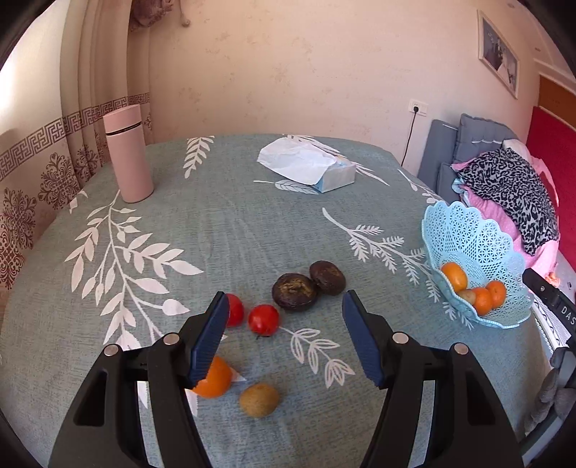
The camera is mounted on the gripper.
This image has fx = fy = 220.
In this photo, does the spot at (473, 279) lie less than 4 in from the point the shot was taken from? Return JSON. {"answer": false}
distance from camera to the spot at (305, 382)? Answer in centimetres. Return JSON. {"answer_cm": 14.9}
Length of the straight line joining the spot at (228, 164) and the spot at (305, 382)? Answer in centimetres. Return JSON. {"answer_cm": 38.9}
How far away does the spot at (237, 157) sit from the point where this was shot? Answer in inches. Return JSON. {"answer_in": 16.8}
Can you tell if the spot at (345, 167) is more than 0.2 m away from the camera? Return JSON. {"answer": true}
